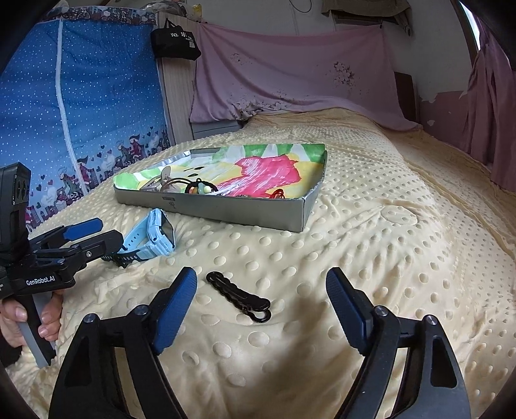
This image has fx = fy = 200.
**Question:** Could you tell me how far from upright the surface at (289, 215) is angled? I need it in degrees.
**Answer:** 0

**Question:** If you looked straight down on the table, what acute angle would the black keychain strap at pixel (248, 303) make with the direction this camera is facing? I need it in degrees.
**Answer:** 49

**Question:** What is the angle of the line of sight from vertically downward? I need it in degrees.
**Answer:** 61

